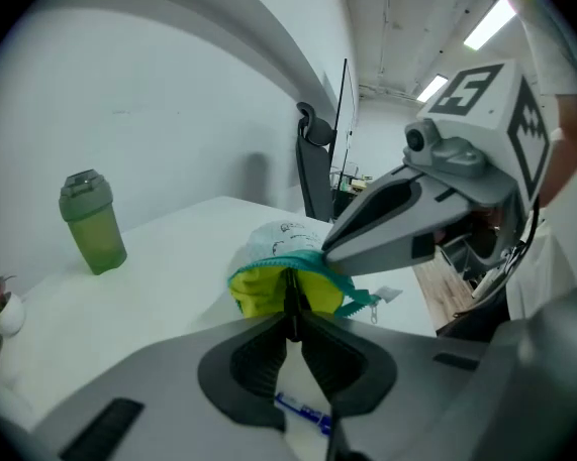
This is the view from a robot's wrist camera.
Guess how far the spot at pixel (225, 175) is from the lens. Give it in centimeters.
61.8 centimeters or so.
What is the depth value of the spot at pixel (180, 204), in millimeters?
I'd say 460 millimeters.
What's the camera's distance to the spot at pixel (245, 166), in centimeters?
71.0 centimeters or so.
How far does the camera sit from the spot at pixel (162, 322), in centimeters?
Close to 12.2 centimeters.
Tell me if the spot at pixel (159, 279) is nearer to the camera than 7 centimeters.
no
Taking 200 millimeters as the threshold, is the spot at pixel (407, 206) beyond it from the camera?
no
